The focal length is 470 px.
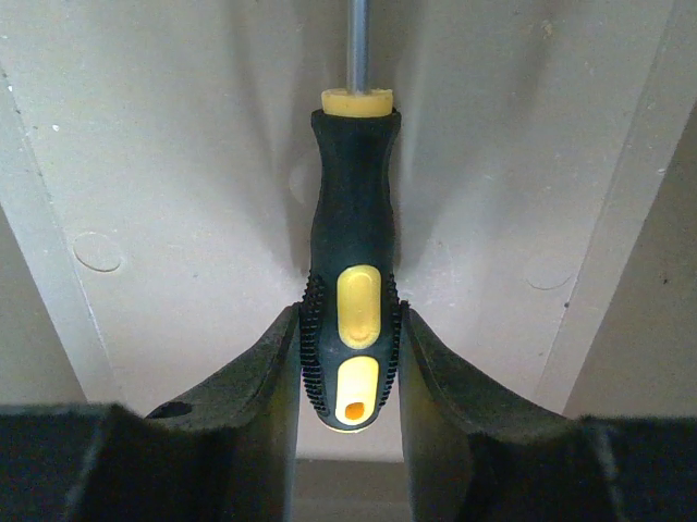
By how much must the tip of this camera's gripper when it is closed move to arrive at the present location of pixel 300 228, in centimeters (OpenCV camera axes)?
(-1.7, -2.7, 0.1)

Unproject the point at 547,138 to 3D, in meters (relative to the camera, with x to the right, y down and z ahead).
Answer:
(0.056, -0.035, 0.131)

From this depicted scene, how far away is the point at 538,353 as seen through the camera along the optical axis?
17.8cm

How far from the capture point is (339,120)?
4.33 inches

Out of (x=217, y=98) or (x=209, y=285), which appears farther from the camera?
(x=209, y=285)

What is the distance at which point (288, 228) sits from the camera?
15.1cm

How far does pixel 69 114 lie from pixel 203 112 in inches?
1.52

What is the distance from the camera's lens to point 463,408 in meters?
0.073

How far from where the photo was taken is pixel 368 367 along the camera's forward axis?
0.095 m

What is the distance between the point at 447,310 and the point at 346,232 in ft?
0.216

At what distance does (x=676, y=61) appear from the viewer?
117 millimetres

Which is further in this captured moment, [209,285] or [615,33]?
[209,285]

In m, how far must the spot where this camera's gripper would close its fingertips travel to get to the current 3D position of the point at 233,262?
0.044

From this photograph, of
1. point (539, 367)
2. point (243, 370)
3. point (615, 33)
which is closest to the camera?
point (243, 370)

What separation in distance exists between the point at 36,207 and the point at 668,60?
0.610 ft

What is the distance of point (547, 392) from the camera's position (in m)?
0.187

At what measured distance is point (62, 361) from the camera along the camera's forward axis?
17.4 centimetres

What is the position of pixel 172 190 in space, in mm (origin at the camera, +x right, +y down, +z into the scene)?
(-54, -22, 145)

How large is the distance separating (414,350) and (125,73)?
0.105m

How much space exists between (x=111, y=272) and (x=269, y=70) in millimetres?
91

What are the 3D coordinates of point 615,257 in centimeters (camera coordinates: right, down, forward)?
(8.6, -0.1, 14.8)

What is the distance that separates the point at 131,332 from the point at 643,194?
0.595 ft

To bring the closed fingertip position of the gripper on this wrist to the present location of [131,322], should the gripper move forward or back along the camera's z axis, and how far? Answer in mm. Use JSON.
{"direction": "forward", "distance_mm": 27}

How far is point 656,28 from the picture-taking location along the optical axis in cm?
11.4

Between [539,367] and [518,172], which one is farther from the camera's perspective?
[539,367]

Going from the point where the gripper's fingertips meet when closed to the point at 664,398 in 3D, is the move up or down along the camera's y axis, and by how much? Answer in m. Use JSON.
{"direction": "down", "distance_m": 0.022}

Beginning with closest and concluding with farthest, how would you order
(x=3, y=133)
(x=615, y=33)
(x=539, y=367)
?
1. (x=615, y=33)
2. (x=3, y=133)
3. (x=539, y=367)
